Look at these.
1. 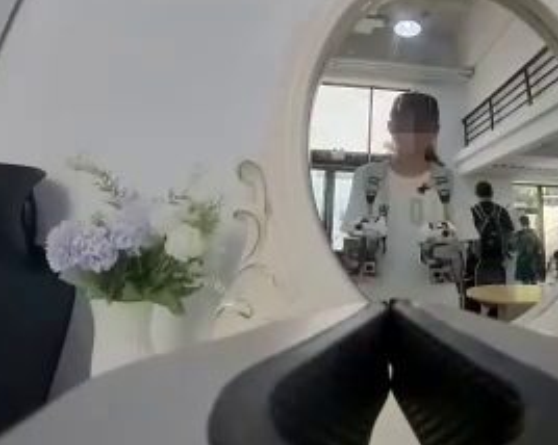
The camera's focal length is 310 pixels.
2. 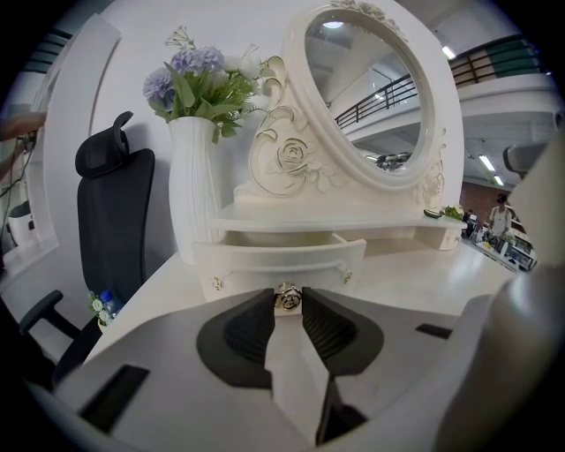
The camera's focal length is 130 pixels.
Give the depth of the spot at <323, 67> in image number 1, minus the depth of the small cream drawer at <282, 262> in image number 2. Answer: 287 millimeters.
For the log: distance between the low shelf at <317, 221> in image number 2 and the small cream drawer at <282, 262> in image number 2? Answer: 73 millimeters.
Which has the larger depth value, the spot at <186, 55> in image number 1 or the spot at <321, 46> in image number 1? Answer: The spot at <186, 55> in image number 1.
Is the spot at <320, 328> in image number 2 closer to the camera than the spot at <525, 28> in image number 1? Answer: Yes.
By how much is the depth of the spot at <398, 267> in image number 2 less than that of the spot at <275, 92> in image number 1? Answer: 197 millimeters.
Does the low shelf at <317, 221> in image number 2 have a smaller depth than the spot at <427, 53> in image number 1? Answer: Yes.
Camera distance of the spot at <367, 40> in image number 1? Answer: 397 millimeters.
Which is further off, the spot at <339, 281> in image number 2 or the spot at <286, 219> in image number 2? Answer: The spot at <286, 219> in image number 2.
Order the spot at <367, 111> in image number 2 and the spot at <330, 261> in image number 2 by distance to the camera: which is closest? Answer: The spot at <330, 261> in image number 2.
